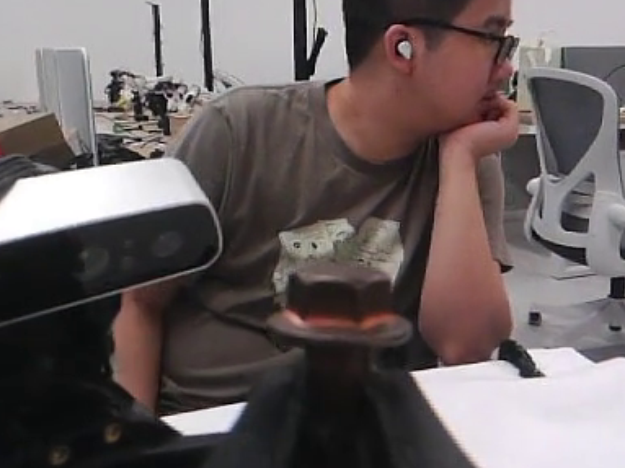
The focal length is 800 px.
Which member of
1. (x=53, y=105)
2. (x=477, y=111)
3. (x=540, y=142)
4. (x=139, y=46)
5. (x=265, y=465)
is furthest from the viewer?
(x=139, y=46)

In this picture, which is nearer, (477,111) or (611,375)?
(611,375)

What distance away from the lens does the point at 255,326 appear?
84.9cm

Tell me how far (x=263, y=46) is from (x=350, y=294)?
4.375 m

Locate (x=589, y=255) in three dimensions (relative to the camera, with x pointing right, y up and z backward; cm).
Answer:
(92.6, -7.1, -265.0)

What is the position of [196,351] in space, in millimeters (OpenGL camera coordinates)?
(-122, -124, -855)

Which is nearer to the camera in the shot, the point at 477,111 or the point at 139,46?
the point at 477,111

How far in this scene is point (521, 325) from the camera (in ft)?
10.042

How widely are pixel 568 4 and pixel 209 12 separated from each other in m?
2.227

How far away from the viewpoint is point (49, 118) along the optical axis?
7.839 feet

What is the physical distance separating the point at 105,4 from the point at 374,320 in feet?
14.183

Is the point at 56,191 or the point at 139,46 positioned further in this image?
the point at 139,46

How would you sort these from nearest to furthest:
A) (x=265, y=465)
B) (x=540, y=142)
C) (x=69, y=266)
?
(x=265, y=465), (x=69, y=266), (x=540, y=142)

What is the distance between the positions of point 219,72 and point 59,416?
4000mm

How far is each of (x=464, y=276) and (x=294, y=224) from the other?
0.192 metres

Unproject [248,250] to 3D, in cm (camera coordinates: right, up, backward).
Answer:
(-6.9, -1.8, -86.8)

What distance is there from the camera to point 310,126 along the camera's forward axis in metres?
0.902

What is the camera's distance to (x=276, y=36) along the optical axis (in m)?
4.362

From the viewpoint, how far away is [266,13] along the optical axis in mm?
4325

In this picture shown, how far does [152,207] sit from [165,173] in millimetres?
17

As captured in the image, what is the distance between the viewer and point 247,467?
8.8 cm

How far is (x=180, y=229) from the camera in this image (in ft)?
0.653

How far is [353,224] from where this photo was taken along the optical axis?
2.922ft
